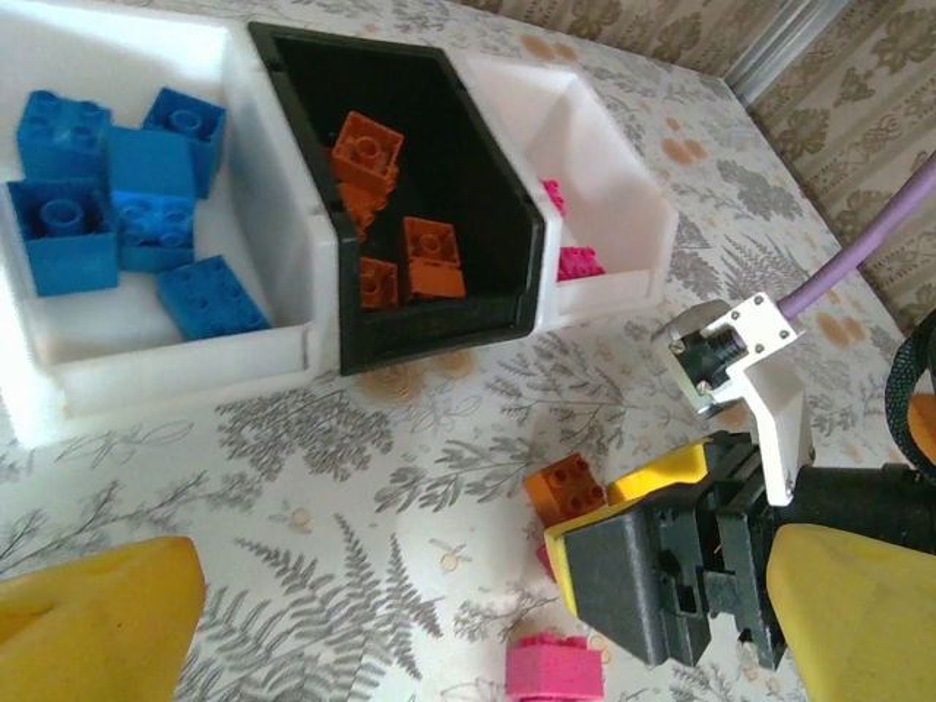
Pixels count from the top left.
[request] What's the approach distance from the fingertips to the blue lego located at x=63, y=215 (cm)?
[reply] Something like 17 centimeters.
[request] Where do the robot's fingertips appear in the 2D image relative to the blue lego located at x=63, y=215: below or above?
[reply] The robot's fingertips appear below the blue lego located at x=63, y=215 in the 2D image.
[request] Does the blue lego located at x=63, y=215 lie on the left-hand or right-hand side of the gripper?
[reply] Confirmed: left.
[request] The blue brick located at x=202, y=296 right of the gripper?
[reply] No
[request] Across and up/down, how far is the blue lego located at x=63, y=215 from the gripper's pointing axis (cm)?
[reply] The gripper should go 17 centimeters to the left and 2 centimeters up.
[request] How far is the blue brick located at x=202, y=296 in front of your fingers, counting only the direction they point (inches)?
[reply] About 7 inches, forward only.
